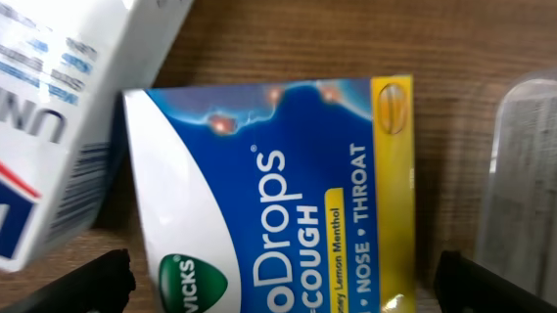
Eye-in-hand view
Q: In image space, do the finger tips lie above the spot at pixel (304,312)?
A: Yes.
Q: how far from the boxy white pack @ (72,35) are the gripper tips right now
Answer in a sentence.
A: The straight-line distance between the gripper tips and the boxy white pack @ (72,35) is 8.1 cm.
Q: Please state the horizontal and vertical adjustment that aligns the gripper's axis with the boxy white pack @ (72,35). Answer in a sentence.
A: To center the boxy white pack @ (72,35) on the tool axis, the gripper moves 4.8 cm to the left and 6.5 cm up.
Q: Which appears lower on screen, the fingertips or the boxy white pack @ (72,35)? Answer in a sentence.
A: The fingertips are lower in the picture.
